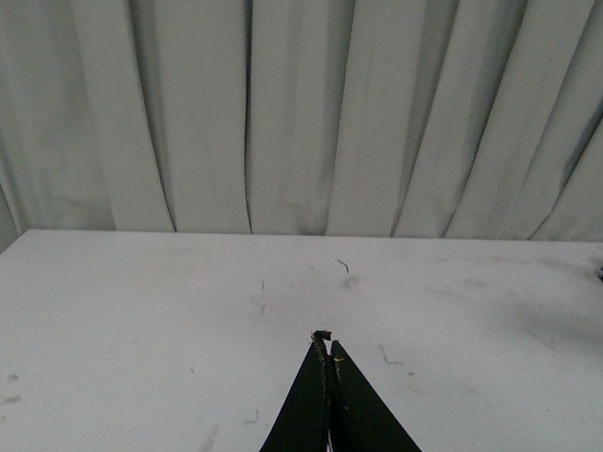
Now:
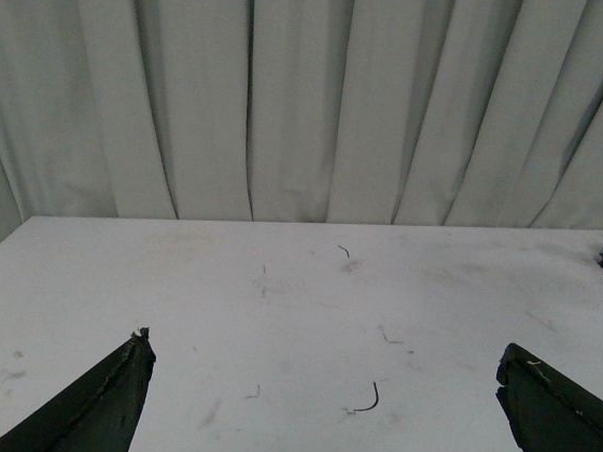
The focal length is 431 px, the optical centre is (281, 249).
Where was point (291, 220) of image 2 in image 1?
[290, 232]
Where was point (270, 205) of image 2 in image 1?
[269, 217]
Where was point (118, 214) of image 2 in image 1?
[115, 227]
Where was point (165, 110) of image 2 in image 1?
[162, 124]
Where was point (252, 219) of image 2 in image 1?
[251, 232]
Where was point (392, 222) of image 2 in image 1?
[392, 235]
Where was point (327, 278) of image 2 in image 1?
[327, 294]
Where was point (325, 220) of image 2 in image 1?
[325, 233]
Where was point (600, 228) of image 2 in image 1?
[601, 241]
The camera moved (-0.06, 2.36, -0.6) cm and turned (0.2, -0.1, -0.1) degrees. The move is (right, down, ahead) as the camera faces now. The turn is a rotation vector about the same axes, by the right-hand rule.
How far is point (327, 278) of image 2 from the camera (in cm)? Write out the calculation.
In image 1: (327, 294)
Lens distortion: small
Corrected for the turn = (327, 294) rotated by (-0.2, 0.1, 0.1) degrees = (328, 296)
Disparity in y = 296 − 278 = 18 px
Pixels from centre = 296 − 249 = 47 px
Depth = (focal length × move down − pixels from centre × move ahead) / disparity = (431 × 2.36 − 47 × (-0.6)) / 18 = (1017.16 − (-28.2)) / 18 = 1045.36 / 18 = 58.1 cm
